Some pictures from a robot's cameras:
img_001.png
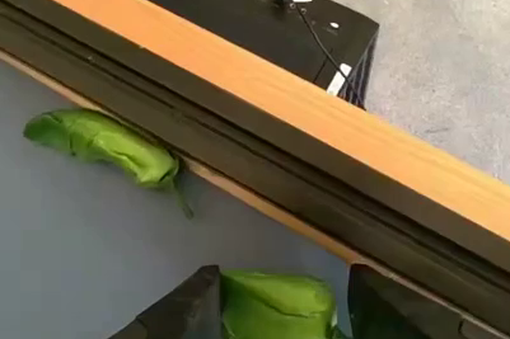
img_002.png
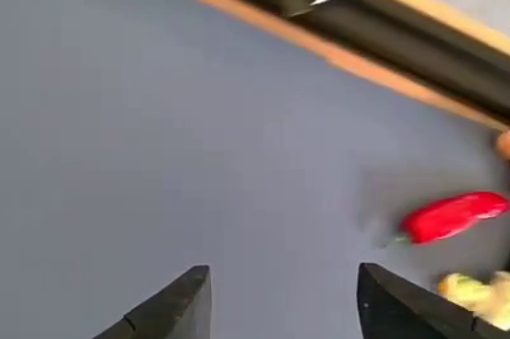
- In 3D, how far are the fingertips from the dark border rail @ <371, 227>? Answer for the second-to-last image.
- 0.028 m
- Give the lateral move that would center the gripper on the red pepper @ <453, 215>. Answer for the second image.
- right: 0.083 m
